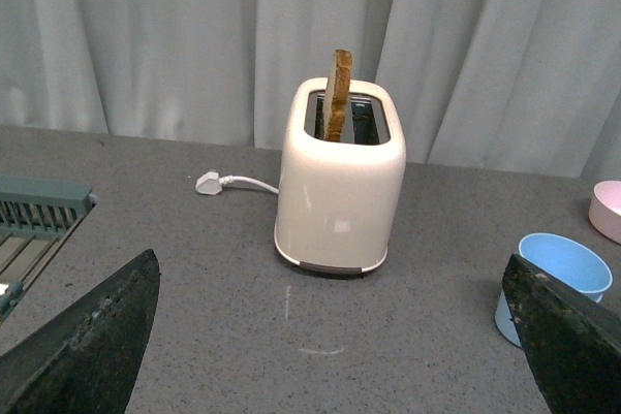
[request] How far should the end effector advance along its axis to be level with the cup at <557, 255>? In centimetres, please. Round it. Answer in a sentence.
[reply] Along the gripper's pointing direction, the cup at <557, 255> lies ahead of the fingertips by 25 cm.
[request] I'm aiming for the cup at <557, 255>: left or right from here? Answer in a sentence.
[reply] The cup at <557, 255> lies to the gripper's right.
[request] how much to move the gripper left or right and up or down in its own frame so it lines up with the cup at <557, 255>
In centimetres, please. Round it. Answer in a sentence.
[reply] The alignment correction needed for the cup at <557, 255> in the end effector's frame is 27 cm to the right and 20 cm down.
